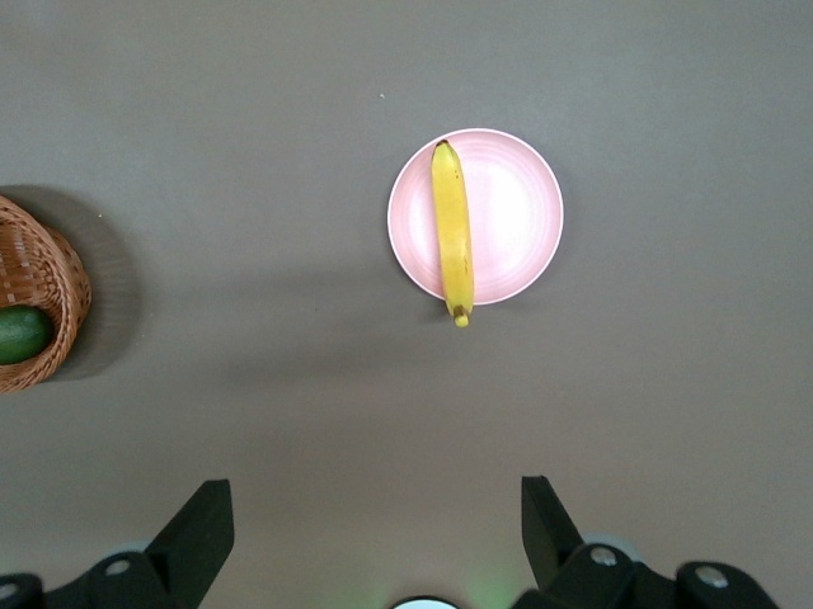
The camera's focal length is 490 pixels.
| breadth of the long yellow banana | 3.4 cm |
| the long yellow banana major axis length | 20.0 cm |
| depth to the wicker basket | 60.3 cm |
